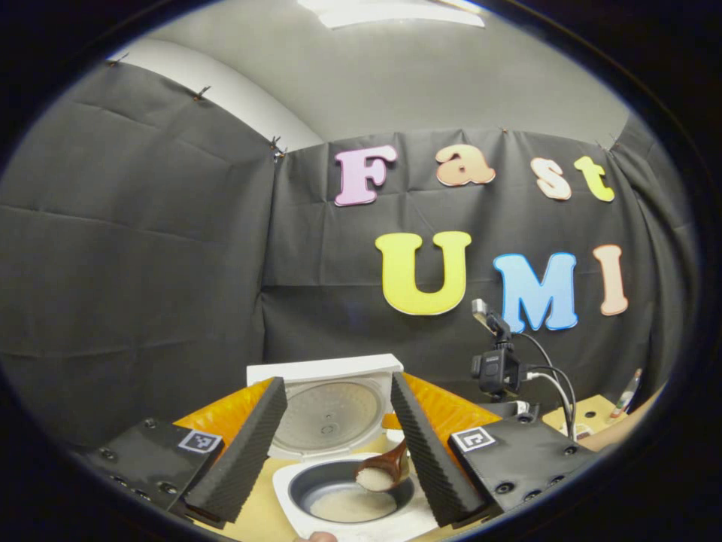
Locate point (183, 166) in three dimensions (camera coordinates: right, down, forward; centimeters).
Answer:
(-66.2, -46.2, 64.6)

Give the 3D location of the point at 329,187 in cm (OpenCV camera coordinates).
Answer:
(-14.6, -45.3, 108.2)

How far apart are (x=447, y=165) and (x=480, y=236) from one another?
15.85 inches

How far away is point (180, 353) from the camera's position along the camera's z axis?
59.6 centimetres

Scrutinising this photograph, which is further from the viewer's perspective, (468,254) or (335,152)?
(335,152)

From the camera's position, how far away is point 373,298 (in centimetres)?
90.8

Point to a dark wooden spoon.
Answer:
[386,465]

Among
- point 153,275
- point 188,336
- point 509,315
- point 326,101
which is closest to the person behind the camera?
point 153,275

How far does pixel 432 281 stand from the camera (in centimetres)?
87.1

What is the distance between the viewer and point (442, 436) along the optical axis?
0.076 m

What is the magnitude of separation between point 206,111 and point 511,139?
145.0 cm

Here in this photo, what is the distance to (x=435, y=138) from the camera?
3.211ft

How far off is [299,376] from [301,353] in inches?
27.02

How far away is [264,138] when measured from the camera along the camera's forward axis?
43.54 inches

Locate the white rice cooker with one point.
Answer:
(304, 519)

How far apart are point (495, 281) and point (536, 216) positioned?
363 mm

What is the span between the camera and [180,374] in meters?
0.572

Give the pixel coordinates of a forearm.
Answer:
[627,429]

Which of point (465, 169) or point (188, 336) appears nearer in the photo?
point (188, 336)

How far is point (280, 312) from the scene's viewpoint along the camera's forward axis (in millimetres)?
981
